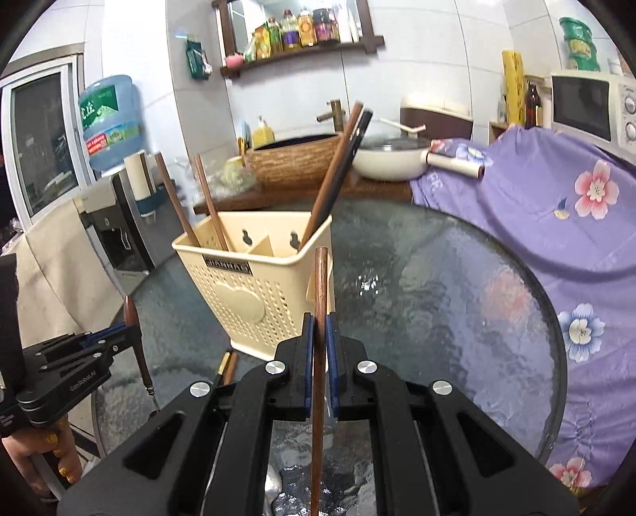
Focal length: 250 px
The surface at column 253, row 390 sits 2.6 inches from the camera.
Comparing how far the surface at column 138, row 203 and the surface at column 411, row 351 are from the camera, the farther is the surface at column 138, row 203.
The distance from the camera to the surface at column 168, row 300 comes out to 15.4 inches.
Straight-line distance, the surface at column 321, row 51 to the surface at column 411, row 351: 44.3 inches.
